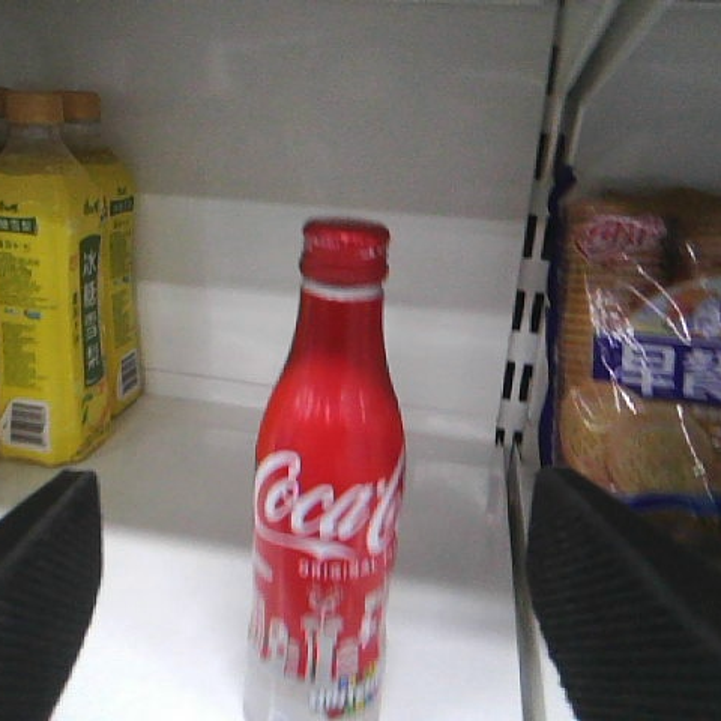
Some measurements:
> Would shifting the gripper slightly rightward, as seen by the camera, bring it nearer to the tall snack pack?
(A) no
(B) yes
A
> If objects are stored in an array ordered by image column, with index 0 at the left, which gets index 0: the coke or the tall snack pack?
(A) the tall snack pack
(B) the coke
A
> Suppose a person claims the tall snack pack is farther from the lens than the coke. Is that person right or wrong?
(A) right
(B) wrong
A
> Is the claim 'the tall snack pack is nearer the camera than the coke' false?
(A) no
(B) yes
B
